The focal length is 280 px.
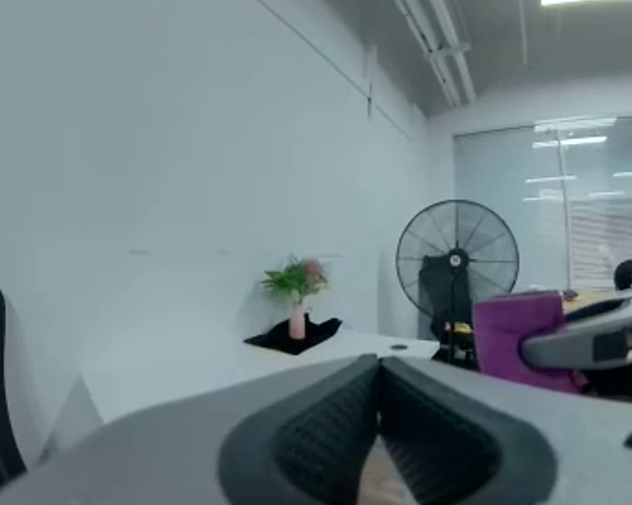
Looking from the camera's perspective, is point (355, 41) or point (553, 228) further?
point (553, 228)

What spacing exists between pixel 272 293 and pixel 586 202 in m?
2.802

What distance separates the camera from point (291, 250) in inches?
48.66

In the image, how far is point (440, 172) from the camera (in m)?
2.713

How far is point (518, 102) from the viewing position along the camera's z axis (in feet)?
7.061

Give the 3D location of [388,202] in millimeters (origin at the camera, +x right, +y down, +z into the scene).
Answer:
(534, -370, 1992)

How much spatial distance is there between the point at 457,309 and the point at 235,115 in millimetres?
1699

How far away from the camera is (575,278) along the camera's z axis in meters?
1.870

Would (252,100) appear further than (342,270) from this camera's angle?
No

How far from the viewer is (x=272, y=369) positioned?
78.7 cm

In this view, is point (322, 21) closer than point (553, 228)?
Yes

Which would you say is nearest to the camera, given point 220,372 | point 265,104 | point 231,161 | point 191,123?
point 220,372

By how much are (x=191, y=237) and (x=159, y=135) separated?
0.327m

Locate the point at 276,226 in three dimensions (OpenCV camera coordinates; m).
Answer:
(-0.165, -0.105, 1.169)

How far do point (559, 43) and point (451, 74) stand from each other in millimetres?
1429

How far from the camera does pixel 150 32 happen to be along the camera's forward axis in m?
0.711

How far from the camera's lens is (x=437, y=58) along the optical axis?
189.7 cm

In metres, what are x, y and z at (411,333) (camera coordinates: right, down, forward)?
(0.790, 0.718, 2.274)

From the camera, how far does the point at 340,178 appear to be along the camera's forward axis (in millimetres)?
1527

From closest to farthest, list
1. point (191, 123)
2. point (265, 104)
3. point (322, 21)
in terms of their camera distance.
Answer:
point (191, 123)
point (265, 104)
point (322, 21)

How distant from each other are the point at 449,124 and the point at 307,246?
244.6cm

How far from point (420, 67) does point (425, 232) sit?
229.1cm

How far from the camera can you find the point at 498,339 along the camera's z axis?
0.575ft
